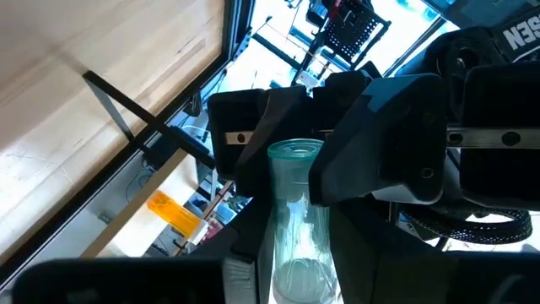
measured depth of the surface at (103, 183)	45.3 cm
dist the surface at (44, 56) to the surface at (103, 183)	26.1 cm
depth to the surface at (398, 249)	6.1 cm
the surface at (346, 14) depth from viewpoint	216.7 cm
closer to camera (the surface at (396, 155) vs the surface at (44, 56))	the surface at (396, 155)
line length the surface at (283, 54) to the surface at (346, 14)	124.1 cm
Euclidean distance the surface at (398, 249) to the surface at (396, 155)	7.9 cm
more remote of the surface at (283, 54) and the surface at (29, 64)	the surface at (283, 54)
